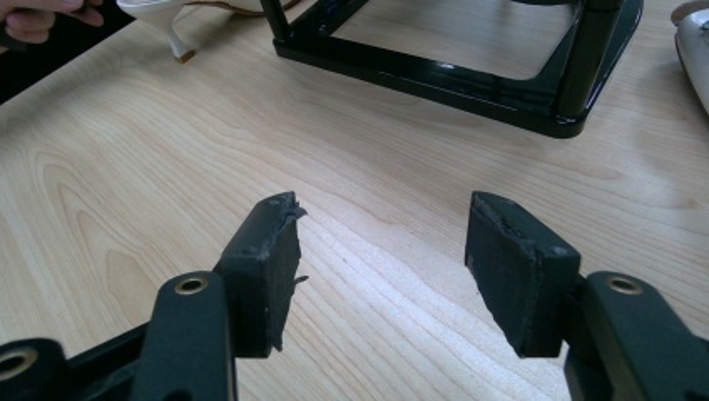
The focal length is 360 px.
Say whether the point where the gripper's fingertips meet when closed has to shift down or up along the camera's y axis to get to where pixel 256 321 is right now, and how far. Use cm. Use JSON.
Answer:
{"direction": "down", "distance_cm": 1.8}

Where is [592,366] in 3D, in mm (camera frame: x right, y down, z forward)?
(42, 29, 63)

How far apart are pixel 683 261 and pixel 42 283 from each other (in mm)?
374

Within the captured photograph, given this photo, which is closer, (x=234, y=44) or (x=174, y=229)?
(x=174, y=229)

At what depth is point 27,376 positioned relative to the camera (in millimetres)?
51

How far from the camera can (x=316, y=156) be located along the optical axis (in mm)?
257

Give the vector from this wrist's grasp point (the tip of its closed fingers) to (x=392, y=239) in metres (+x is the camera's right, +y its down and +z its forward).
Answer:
(0.013, 0.016, 0.093)

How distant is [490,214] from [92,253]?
27.1 centimetres

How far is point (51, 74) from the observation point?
43.1cm

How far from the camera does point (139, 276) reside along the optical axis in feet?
0.756

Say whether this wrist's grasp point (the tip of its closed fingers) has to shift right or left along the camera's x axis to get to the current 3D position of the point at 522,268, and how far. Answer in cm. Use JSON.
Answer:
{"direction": "right", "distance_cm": 2.5}

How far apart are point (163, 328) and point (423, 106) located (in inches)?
9.33

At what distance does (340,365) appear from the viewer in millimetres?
173

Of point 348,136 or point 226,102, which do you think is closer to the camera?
point 348,136

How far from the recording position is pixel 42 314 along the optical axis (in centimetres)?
23.0

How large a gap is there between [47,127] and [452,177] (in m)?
0.398

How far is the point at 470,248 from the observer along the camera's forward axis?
9.9cm

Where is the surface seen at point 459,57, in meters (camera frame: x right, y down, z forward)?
(0.083, -0.112, 0.284)

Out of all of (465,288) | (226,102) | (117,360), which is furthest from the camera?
(226,102)

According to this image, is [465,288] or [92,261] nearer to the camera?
[465,288]

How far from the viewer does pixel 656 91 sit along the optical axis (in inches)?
8.88

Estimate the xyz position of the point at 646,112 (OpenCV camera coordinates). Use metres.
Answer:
(0.177, -0.053, 0.218)

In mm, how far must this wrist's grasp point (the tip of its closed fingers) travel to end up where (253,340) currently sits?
53

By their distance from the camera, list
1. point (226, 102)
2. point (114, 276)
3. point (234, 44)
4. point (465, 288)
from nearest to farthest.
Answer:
1. point (465, 288)
2. point (114, 276)
3. point (226, 102)
4. point (234, 44)

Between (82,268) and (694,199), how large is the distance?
364 millimetres

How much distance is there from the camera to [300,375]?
0.175m

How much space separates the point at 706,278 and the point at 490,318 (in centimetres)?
9.5
